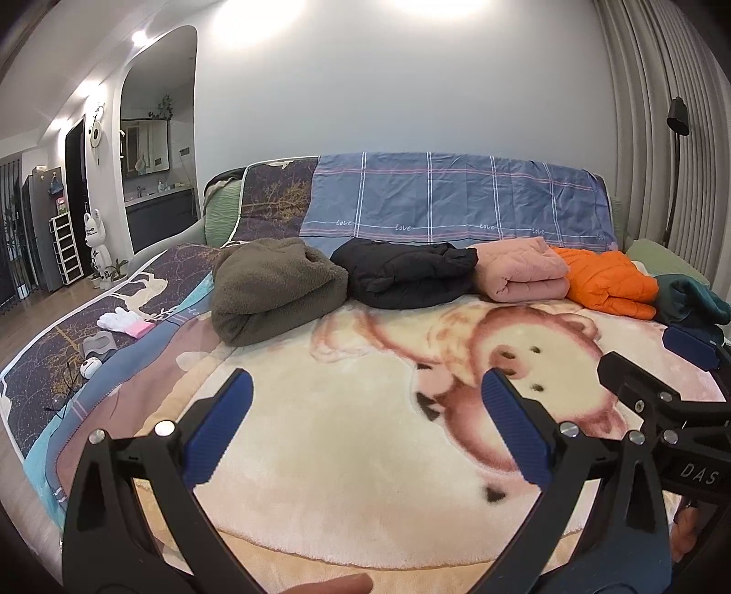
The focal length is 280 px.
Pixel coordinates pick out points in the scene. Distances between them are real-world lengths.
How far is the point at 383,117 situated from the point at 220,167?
111.3 cm

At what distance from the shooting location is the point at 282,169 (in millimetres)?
1359

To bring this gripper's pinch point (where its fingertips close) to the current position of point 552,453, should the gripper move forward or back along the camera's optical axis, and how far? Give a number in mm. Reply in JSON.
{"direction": "back", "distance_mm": 72}

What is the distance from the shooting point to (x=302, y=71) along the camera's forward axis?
1.275 meters

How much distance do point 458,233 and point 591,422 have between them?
100.4cm

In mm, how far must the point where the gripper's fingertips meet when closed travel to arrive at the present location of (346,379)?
251

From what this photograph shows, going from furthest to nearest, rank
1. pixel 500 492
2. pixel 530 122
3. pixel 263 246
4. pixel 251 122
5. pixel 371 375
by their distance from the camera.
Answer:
pixel 251 122
pixel 530 122
pixel 263 246
pixel 371 375
pixel 500 492

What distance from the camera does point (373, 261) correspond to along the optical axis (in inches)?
21.30

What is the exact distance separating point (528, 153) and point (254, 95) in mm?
1677

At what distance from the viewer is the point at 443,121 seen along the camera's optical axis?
4.140 ft

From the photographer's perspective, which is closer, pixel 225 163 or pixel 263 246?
pixel 263 246

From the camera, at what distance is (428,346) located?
16.63 inches

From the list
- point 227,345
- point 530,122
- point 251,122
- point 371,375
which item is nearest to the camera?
point 371,375

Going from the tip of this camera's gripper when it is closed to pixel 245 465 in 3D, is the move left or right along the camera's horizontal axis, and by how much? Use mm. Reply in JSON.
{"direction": "left", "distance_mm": 129}

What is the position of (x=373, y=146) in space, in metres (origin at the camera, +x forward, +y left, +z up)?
(1.381, -0.037, 0.779)

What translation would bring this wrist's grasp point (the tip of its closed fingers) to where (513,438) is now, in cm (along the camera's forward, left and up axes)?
(-5.0, -5.3, -1.7)

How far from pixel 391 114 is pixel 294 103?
58.8 centimetres

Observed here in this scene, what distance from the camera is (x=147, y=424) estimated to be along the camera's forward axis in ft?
0.901

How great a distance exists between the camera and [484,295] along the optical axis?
0.557m

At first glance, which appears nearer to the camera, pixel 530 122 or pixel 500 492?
pixel 500 492

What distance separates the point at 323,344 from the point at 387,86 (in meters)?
1.456

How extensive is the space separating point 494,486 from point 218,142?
6.925 feet

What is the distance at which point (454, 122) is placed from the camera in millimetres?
1250

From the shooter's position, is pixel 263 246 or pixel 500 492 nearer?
pixel 500 492

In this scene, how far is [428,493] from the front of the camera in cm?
20.9

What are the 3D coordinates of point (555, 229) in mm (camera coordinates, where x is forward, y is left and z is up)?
(1079, -882, 292)

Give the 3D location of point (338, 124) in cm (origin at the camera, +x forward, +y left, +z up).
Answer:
(137.1, 15.5, 93.3)
